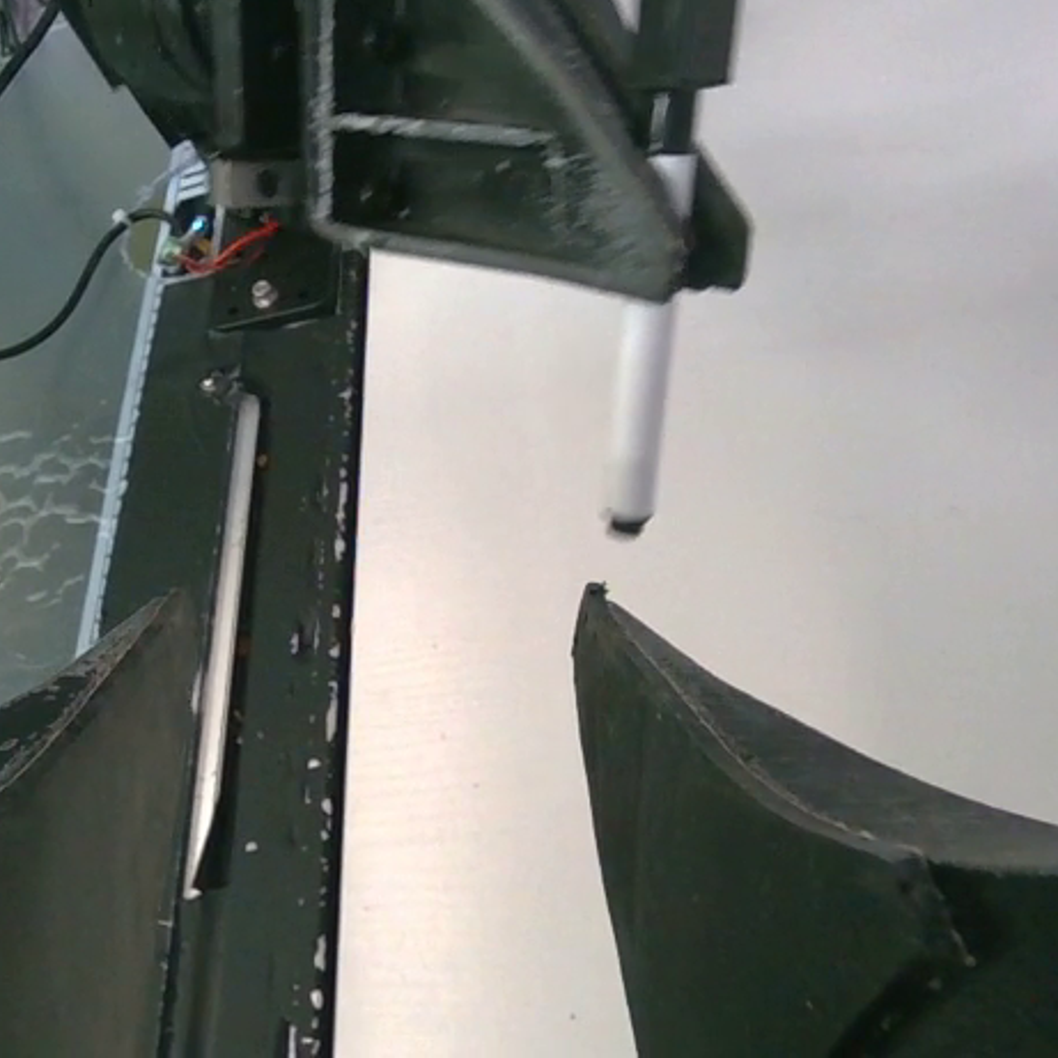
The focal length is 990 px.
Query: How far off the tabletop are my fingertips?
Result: The drop is 8.7 inches.
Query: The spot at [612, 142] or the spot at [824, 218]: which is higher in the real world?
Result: It's the spot at [612, 142].
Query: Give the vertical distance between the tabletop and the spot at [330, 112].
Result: It's 9.1 inches up.
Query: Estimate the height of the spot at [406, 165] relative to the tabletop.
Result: It's 8.5 inches up.
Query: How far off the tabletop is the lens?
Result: It's 13.8 inches up.
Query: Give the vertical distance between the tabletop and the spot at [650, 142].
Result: It's 9.1 inches up.
